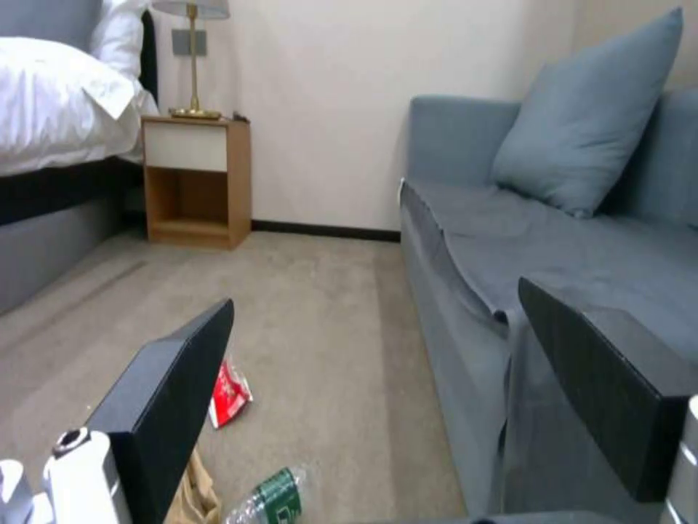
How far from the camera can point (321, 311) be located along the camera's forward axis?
1.19m

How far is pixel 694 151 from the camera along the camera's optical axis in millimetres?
925

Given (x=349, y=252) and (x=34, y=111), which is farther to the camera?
(x=349, y=252)

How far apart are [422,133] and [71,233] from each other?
147.5cm

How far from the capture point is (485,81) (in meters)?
1.78

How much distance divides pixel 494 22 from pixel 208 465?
1.84m

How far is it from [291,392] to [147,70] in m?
1.57

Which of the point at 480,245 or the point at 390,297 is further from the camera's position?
the point at 390,297

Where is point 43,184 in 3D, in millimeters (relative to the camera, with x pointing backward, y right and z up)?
(-1148, -989, 181)

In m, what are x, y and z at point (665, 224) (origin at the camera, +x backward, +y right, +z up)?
(-0.953, 0.850, 0.069)

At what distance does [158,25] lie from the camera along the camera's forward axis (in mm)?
1761

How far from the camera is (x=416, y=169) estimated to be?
67.13 inches

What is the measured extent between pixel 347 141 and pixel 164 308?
1.09 m

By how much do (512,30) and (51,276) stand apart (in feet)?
6.83

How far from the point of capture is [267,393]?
82.1cm

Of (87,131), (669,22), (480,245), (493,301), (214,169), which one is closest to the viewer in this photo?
(493,301)

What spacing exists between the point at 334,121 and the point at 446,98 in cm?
55.3

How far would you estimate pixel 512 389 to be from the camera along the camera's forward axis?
0.39 metres

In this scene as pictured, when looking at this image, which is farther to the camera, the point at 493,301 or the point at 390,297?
the point at 390,297

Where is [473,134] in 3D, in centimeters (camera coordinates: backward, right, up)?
(-165.0, 57.6, 43.2)

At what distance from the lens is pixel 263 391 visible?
825mm

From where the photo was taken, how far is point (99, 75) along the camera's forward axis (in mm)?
1289

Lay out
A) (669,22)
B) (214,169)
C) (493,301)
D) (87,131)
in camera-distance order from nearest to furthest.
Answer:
(493,301)
(669,22)
(87,131)
(214,169)
